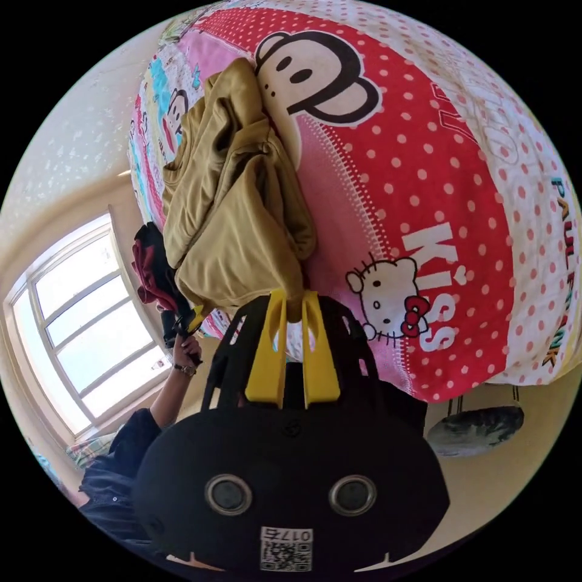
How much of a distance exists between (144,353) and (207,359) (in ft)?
1.988

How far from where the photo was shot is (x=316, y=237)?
0.137 m

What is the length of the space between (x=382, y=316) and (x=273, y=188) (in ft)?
0.456

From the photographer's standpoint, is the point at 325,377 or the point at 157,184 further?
the point at 157,184

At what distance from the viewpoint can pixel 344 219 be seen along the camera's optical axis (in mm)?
116

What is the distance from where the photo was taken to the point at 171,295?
0.589m

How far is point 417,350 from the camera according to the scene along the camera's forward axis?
114 mm

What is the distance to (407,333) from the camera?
116 mm

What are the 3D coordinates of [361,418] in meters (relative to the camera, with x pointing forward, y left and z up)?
(0.045, -0.024, -0.041)

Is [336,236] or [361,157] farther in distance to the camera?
[336,236]

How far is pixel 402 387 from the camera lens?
0.147 metres

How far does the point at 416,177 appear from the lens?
71 mm

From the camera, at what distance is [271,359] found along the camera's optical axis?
0.072m

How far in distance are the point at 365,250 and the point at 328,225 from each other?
35 millimetres

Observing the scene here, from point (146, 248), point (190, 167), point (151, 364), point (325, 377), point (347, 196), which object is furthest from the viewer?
point (151, 364)

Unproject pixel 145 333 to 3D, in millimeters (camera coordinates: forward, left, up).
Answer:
(1161, 1303, -322)

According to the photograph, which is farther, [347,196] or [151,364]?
[151,364]

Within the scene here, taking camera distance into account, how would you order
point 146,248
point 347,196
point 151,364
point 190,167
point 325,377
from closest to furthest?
1. point 325,377
2. point 347,196
3. point 190,167
4. point 146,248
5. point 151,364

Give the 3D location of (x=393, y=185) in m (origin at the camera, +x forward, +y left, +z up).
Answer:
(0.083, -0.066, 0.071)

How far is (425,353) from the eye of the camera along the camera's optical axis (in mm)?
109

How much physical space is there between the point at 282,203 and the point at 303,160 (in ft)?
0.135

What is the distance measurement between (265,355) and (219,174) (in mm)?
190

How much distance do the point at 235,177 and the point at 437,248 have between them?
18.6cm
